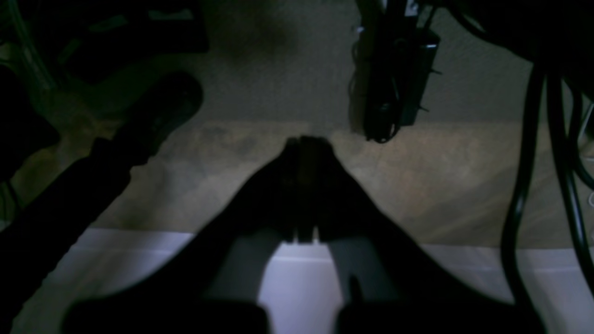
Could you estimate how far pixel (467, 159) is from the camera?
Close to 0.35 m.
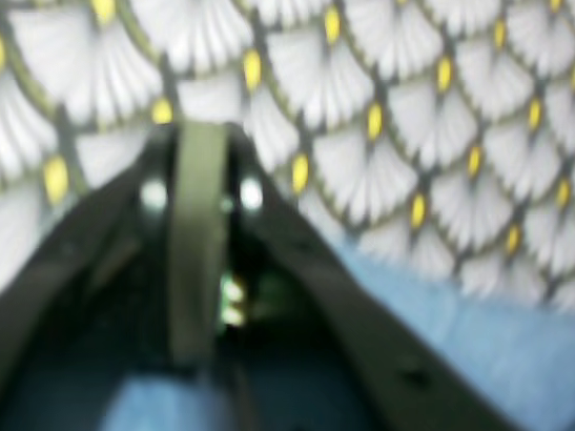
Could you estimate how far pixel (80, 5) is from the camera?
Close to 0.11 m.
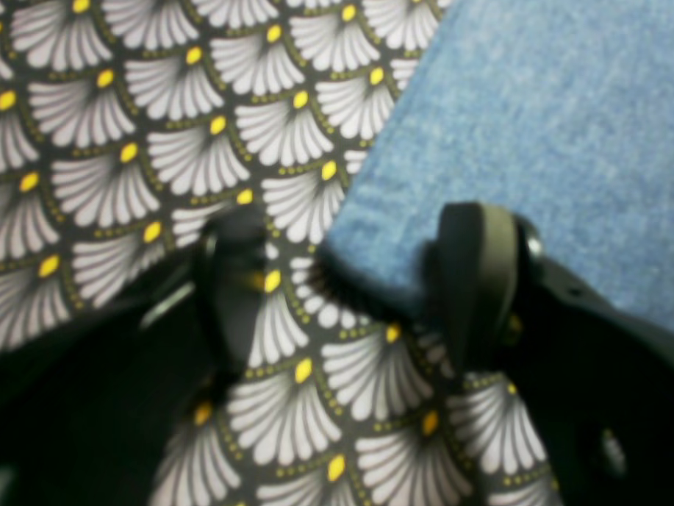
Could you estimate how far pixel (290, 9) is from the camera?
Close to 0.14 m.
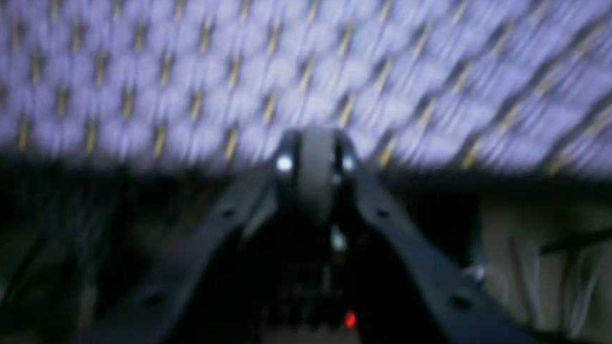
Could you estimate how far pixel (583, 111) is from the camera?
Close to 0.18 m.
